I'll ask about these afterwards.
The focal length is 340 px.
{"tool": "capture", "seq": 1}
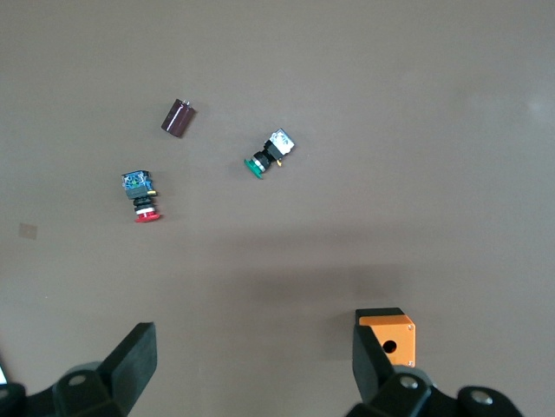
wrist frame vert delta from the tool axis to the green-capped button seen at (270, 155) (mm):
up 102
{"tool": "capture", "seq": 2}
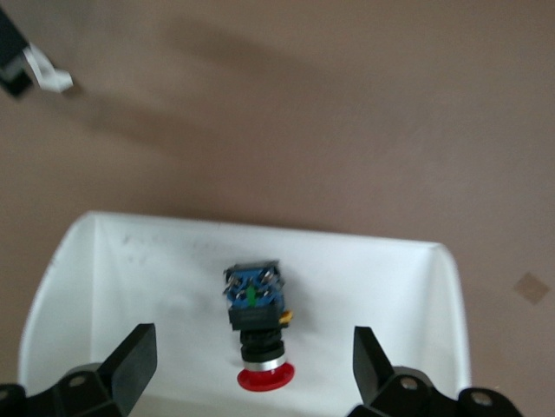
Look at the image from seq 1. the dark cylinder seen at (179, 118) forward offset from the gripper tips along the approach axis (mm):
368
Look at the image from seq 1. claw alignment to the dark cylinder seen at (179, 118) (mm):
left 139; up 157
